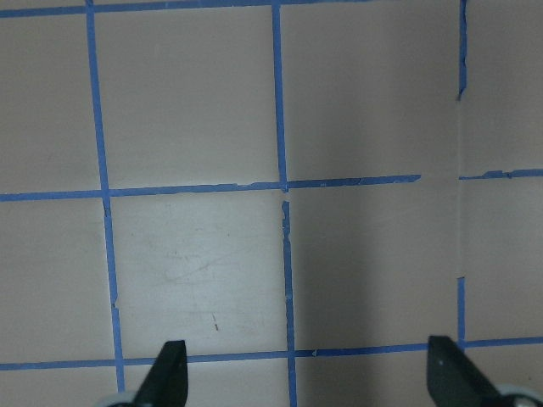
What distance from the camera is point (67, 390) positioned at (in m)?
0.551

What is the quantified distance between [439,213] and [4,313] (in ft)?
2.015

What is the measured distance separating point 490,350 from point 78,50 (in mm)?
696

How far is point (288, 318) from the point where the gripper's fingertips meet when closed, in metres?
0.400

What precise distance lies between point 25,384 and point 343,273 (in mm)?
474

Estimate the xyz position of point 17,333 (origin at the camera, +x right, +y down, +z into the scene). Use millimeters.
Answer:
(-358, 182, 542)

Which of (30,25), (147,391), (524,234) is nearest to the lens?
(147,391)

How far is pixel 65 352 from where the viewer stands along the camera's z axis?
546 millimetres

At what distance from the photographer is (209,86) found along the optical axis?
515mm

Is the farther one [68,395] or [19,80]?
[68,395]

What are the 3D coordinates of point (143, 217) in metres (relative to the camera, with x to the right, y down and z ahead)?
(-0.177, 0.020, 0.530)

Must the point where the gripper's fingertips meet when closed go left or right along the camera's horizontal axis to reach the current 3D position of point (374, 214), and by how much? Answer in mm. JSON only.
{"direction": "right", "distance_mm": 123}

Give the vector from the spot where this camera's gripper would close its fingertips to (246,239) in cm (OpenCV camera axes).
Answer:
(-5.1, -0.8, 37.5)

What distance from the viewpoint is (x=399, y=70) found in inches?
20.36

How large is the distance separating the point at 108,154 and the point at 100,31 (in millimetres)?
158

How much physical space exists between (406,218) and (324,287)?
14.8 cm

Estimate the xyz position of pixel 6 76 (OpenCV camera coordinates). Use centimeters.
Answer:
(-35.1, -16.5, 50.9)

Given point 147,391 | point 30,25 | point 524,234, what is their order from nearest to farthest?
1. point 147,391
2. point 30,25
3. point 524,234

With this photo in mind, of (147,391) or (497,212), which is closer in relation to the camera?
(147,391)

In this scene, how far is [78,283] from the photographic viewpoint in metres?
0.537

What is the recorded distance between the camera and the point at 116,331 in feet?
1.786

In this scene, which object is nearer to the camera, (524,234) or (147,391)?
(147,391)

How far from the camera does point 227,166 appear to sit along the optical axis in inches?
20.68

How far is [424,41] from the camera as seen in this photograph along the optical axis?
514 mm

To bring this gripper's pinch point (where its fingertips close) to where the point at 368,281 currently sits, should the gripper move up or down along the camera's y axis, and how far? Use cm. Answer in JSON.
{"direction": "down", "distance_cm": 5.1}

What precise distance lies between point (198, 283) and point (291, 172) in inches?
7.84

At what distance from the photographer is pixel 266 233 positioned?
1.755ft
